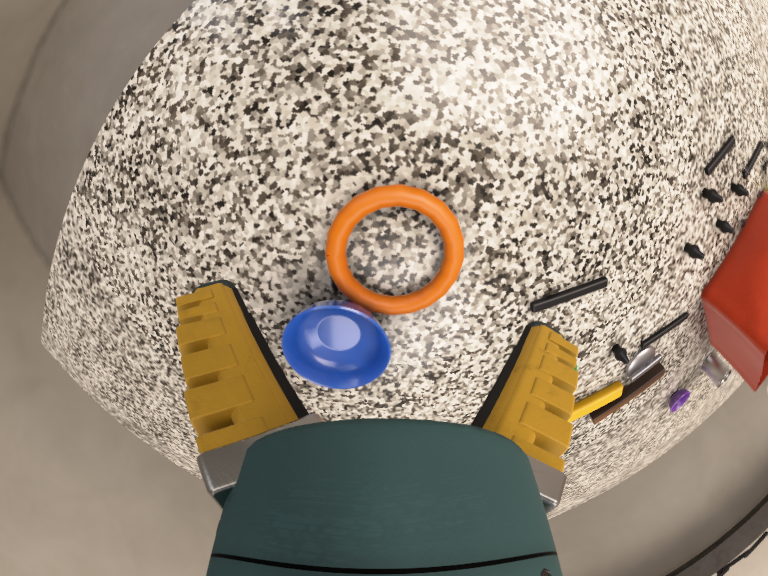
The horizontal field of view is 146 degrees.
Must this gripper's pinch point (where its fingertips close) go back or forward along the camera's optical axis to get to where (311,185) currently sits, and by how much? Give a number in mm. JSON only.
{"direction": "forward", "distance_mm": 88}

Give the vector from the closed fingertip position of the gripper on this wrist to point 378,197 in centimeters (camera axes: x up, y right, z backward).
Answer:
(7.9, -0.3, -7.9)

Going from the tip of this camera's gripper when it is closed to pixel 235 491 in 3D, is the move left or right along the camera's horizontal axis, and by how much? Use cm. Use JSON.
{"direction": "left", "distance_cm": 2.5}

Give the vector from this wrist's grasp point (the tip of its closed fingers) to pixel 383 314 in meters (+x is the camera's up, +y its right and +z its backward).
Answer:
(-0.005, 0.000, -0.143)

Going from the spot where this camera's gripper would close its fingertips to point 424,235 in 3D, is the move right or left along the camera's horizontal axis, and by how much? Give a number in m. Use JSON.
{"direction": "right", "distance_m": 0.031}

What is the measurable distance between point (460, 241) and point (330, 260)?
96 millimetres

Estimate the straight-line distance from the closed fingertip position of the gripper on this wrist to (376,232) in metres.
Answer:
0.12

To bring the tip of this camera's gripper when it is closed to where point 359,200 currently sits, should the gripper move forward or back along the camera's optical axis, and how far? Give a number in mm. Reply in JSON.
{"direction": "forward", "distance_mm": 81}

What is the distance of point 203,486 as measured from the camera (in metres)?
1.27

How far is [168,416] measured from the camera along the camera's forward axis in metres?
0.35

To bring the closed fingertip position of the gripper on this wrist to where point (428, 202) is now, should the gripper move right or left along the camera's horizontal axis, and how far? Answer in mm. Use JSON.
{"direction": "right", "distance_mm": 31}

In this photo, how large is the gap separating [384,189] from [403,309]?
95 mm

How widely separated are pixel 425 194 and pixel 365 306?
97 millimetres

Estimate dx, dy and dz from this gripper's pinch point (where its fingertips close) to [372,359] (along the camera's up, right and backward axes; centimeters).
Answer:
(-4.5, -1.0, -14.7)

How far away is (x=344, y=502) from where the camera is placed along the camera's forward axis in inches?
1.24

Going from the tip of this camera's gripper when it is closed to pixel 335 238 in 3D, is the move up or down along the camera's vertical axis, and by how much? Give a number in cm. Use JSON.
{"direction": "up", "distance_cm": 5.3}

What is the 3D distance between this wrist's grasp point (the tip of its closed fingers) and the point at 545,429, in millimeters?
70

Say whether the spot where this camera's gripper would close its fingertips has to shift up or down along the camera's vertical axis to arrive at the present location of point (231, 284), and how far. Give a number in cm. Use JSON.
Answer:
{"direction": "up", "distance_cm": 2.0}

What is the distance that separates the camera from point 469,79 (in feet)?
0.55

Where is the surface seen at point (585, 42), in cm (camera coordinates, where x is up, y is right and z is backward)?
(19.3, 15.8, -14.3)
